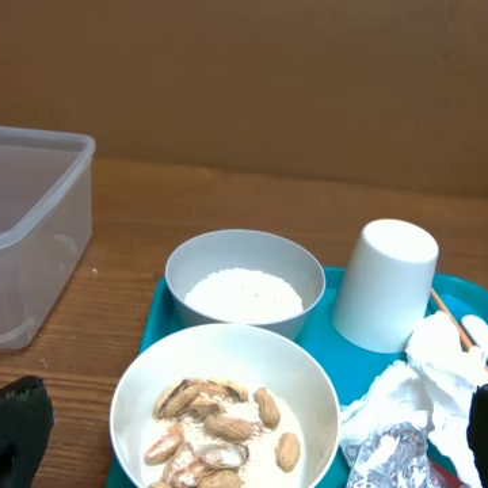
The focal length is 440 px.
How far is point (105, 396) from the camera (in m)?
0.282
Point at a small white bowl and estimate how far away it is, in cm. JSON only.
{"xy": [231, 351], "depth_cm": 28.3}
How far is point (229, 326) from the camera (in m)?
0.278
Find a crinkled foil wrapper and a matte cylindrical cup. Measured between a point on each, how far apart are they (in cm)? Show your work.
Crinkled foil wrapper: at (388, 460), depth ≈ 23.3 cm
Matte cylindrical cup: at (385, 289), depth ≈ 31.5 cm
Difference across the image ≈ 8.6 cm
Depth difference = 31.5 - 23.3 = 8.2 cm
Total distance = sqrt(difference across the image^2 + depth difference^2) = sqrt(8.6^2 + 8.2^2) = 11.9 cm
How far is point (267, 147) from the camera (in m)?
0.595
